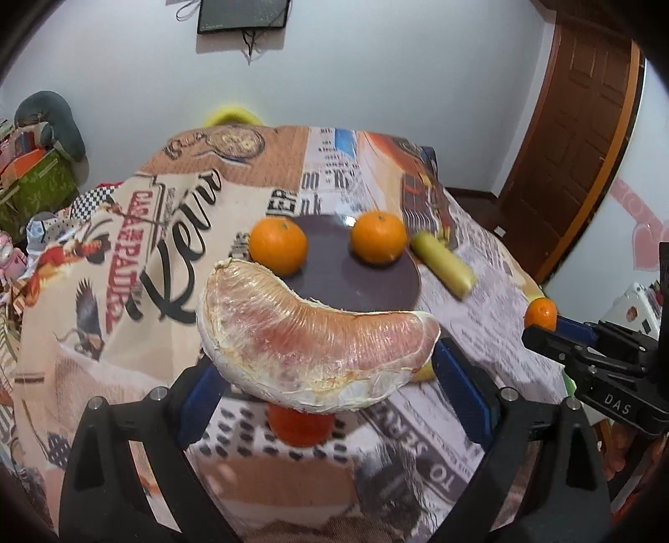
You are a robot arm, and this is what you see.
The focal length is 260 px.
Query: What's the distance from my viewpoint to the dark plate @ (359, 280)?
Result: 11.4 in
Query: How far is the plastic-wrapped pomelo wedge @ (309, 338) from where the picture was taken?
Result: 3.6 in
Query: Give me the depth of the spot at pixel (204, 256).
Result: 11.0 in
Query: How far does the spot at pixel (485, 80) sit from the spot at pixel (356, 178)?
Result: 63.4 in
